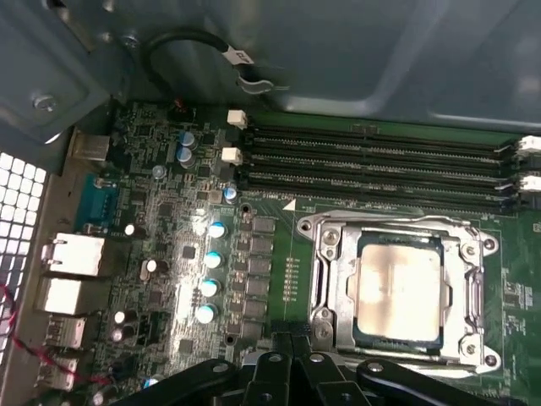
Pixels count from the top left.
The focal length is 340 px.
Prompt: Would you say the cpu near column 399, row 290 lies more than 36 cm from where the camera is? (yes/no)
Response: no

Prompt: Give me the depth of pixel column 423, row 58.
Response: approximately 13.7 cm

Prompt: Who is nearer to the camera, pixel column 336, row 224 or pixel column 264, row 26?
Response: pixel column 264, row 26

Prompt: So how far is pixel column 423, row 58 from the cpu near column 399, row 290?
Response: approximately 10.5 cm

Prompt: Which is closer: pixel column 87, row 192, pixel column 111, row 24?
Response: pixel column 111, row 24

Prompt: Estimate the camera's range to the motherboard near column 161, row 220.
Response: approximately 18.0 cm

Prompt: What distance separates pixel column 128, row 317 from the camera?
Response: approximately 16.1 cm

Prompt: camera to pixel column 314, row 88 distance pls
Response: approximately 17.1 cm

